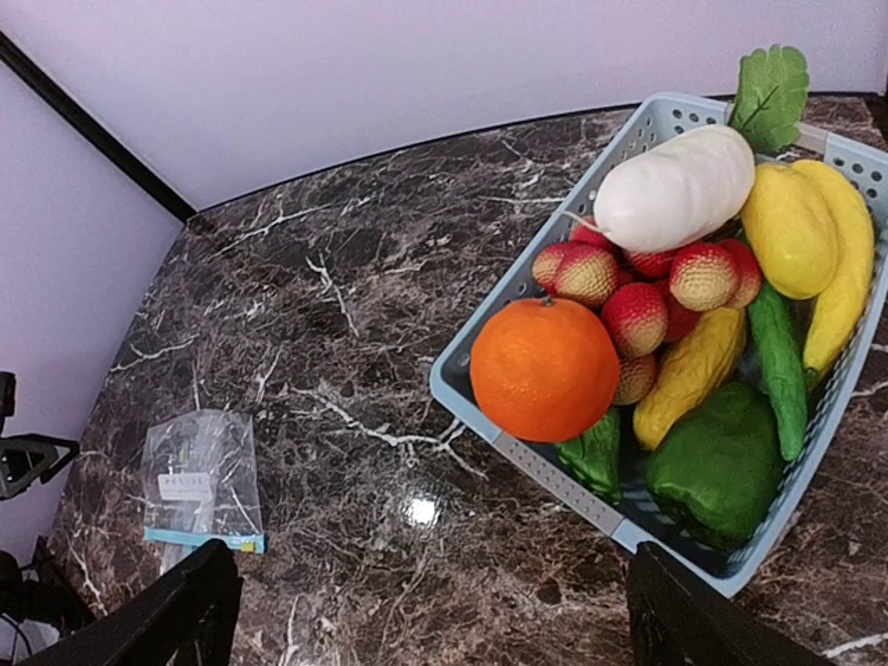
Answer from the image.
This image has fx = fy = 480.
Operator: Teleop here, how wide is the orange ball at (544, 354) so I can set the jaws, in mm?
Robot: 72 millimetres.
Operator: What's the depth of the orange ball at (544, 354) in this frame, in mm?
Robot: 205 millimetres.
